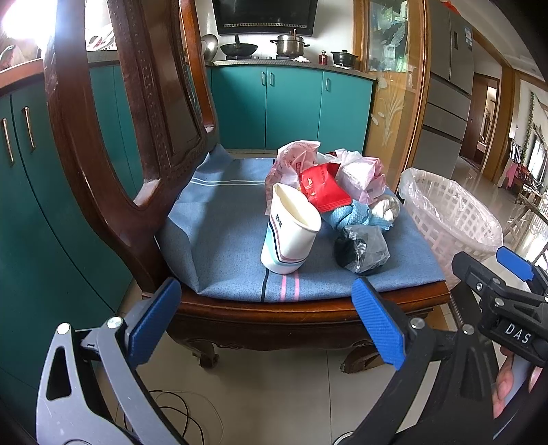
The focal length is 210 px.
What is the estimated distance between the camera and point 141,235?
0.608 feet

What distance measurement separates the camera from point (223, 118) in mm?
1492

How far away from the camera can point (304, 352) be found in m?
0.519

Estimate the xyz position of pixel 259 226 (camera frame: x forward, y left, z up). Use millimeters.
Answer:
(314, 9, -8)

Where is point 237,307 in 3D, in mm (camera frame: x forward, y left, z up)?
(208, 30, -92)

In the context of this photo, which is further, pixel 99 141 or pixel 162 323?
pixel 99 141

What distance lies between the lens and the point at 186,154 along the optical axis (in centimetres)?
30.6

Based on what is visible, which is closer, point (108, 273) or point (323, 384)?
point (323, 384)

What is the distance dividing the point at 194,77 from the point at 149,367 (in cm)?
76.9

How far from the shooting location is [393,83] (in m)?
1.012

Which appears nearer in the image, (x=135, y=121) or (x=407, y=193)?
(x=135, y=121)

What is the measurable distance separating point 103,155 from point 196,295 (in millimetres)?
172

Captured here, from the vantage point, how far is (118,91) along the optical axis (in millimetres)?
463

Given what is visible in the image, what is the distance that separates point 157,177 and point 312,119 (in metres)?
1.533

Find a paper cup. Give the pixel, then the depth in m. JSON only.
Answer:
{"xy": [289, 233], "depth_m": 0.192}

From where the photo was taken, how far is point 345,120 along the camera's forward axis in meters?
1.458

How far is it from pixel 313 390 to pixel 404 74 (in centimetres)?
163.2

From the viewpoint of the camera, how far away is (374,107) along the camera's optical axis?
52.25 inches
